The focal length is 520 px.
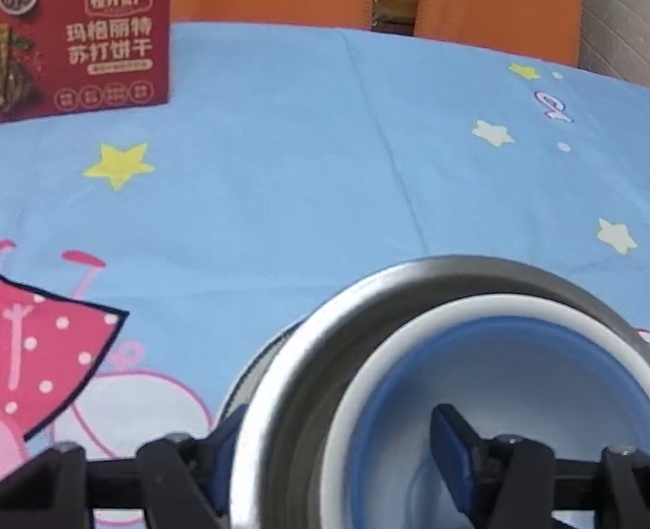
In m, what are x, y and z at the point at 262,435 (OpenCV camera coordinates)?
(-0.014, 0.038, 0.110)

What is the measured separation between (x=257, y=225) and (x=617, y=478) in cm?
25.1

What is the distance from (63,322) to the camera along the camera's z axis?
0.24m

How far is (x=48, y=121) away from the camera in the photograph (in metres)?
0.34

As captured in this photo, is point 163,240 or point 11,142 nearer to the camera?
point 163,240

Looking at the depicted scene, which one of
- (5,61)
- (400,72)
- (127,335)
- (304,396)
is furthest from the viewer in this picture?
(400,72)

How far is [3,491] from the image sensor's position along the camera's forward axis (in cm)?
7.2

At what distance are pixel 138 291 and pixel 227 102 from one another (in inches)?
7.49

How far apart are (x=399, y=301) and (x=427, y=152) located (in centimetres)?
26.6

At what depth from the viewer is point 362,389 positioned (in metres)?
0.12

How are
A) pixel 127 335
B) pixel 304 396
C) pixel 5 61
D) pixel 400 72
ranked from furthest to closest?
pixel 400 72 → pixel 5 61 → pixel 127 335 → pixel 304 396

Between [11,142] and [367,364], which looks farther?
[11,142]

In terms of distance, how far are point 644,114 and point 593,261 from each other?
1.090 feet

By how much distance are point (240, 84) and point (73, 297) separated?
23.7cm

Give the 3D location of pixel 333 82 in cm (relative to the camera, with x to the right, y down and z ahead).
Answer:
(0.5, -15.8, 42.8)

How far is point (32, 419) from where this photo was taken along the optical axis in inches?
7.93

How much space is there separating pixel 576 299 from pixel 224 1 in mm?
864

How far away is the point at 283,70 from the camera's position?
430mm

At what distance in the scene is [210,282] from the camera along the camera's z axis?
0.884ft

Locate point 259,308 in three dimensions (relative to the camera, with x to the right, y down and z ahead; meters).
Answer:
(-0.034, 0.022, 0.263)

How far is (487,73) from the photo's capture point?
496 mm

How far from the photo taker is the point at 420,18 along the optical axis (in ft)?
2.95

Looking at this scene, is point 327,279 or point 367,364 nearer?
point 367,364
